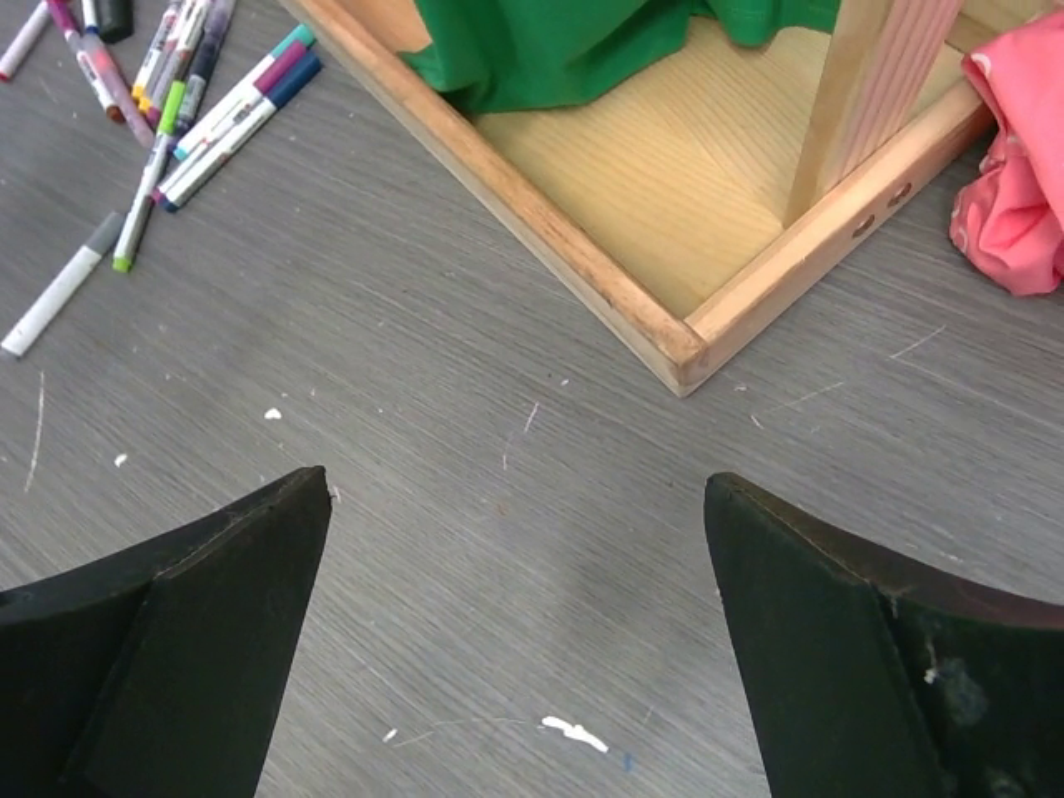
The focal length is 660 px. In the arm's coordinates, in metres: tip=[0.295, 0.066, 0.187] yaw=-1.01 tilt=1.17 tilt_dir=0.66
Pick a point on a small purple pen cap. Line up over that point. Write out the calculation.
Small purple pen cap: pixel (296, 49)
Where the gripper would land: (597, 545)
Error right in the image ≈ -0.185 m
Error up in the image ≈ 0.319 m
Image right, in the arm's axes = (cos(yaw), sin(yaw)) = (cos(-1.01), sin(-1.01)) = (0.532, -0.847)
Image up, in the arm's axes = (-sin(yaw), cos(yaw)) = (0.847, 0.532)
Move = error right * image right + error up * image up = -0.185 * (0.532, -0.847) + 0.319 * (0.847, 0.532) = (0.172, 0.326) m
Target = tip + move = (0.295, 0.066) + (0.172, 0.326) = (0.467, 0.392) m
Distance to move = sqrt(0.172^2 + 0.326^2) = 0.369 m
Already lined up (within 0.02 m)? 0.369 >= 0.02, so no
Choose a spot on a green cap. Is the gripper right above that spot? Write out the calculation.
Green cap: pixel (175, 95)
Where the gripper would land: (597, 545)
Error right in the image ≈ -0.278 m
Error up in the image ≈ 0.304 m
Image right, in the arm's axes = (cos(yaw), sin(yaw)) = (cos(-1.01), sin(-1.01)) = (0.532, -0.847)
Image up, in the arm's axes = (-sin(yaw), cos(yaw)) = (0.847, 0.532)
Move = error right * image right + error up * image up = -0.278 * (0.532, -0.847) + 0.304 * (0.847, 0.532) = (0.110, 0.397) m
Target = tip + move = (0.295, 0.066) + (0.110, 0.397) = (0.405, 0.463) m
Distance to move = sqrt(0.110^2 + 0.397^2) = 0.412 m
Lined up (within 0.02 m)? 0.412 >= 0.02, so no
